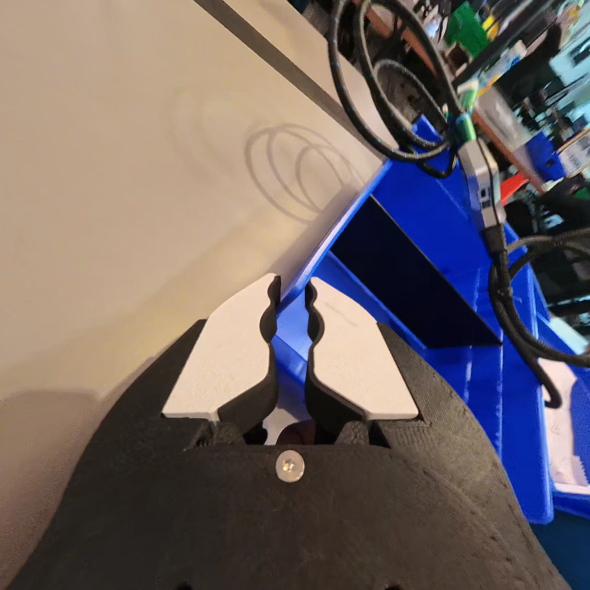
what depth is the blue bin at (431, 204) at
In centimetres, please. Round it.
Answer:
30
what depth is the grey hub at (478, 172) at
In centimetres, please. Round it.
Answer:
20
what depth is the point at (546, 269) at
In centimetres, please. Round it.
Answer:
130
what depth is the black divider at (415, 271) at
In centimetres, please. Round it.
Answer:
23
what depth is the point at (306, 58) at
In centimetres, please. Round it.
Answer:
38
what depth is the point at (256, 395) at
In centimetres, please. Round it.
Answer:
7
